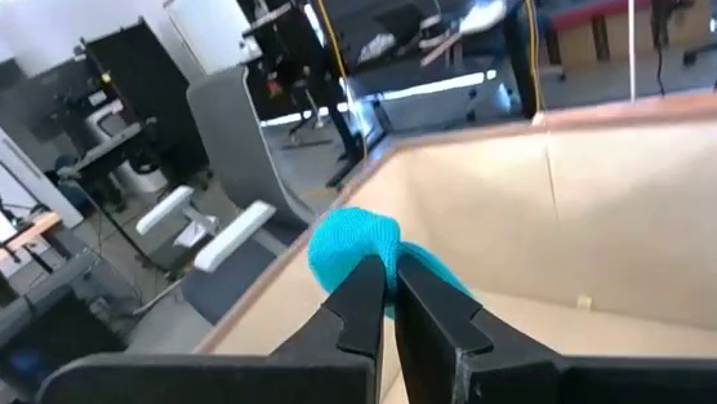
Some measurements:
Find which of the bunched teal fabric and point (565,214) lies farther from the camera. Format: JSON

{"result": "point (565,214)"}

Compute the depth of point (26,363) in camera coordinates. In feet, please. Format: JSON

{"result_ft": 6.8}

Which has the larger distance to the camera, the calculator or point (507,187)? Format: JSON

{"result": null}

